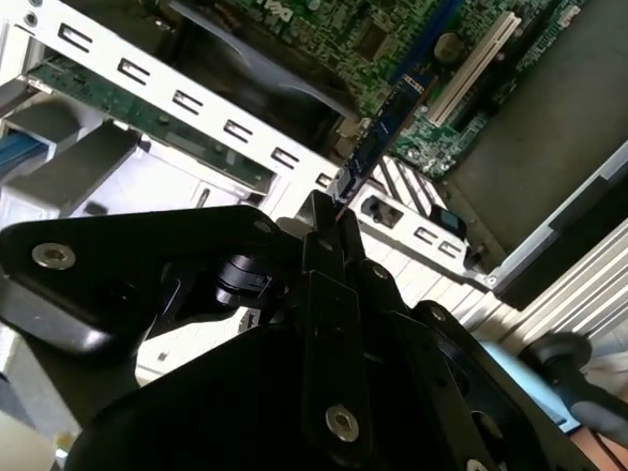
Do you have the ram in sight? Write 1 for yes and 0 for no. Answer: 1
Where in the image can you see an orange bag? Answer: This photo doesn't show any orange bag.
